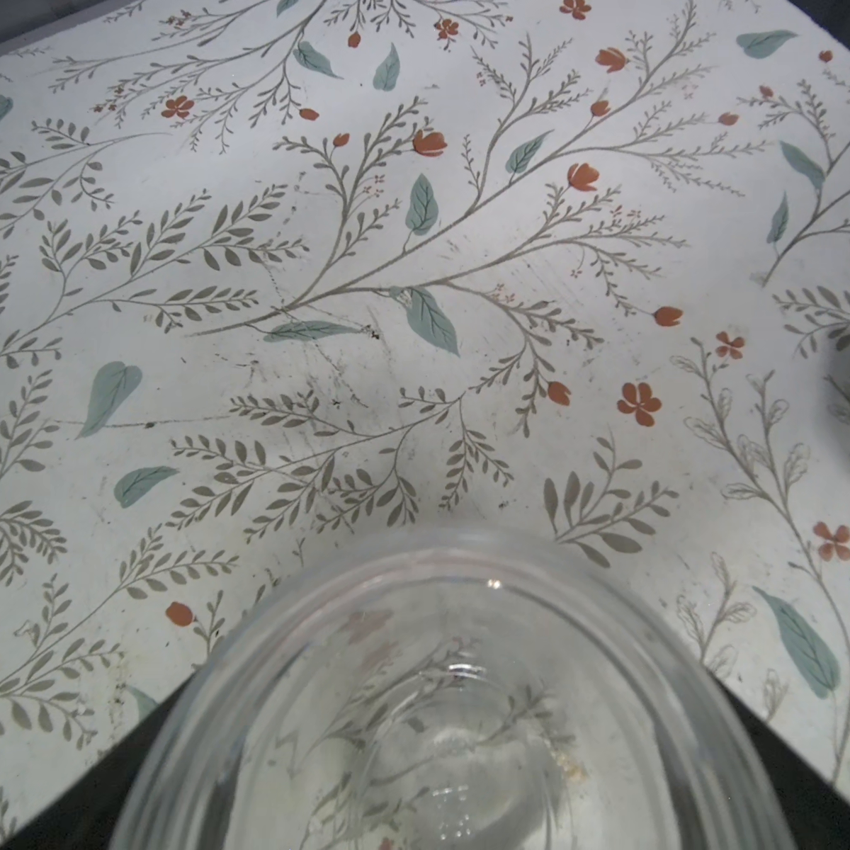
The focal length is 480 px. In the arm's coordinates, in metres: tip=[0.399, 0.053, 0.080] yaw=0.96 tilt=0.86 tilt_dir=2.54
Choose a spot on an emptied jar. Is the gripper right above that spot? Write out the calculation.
Emptied jar: at (448, 695)
Where the gripper would land: (464, 668)
Gap right in the image ~ -0.005 m
Gap up in the image ~ -0.007 m
Image right, in the arm's axes = (cos(yaw), sin(yaw)) = (cos(0.96), sin(0.96)) = (0.574, 0.819)
Image up, in the arm's axes = (-sin(yaw), cos(yaw)) = (-0.819, 0.574)
Move = gap right * image right + gap up * image up = -0.005 * (0.574, 0.819) + (-0.007) * (-0.819, 0.574) = (0.003, -0.008) m
Target = tip + move = (0.399, 0.053) + (0.003, -0.008) = (0.402, 0.045) m
Length of the move = sqrt(0.003**2 + (-0.008)**2) = 0.009 m
Lined up (within 0.02 m)? 0.009 < 0.02, so yes
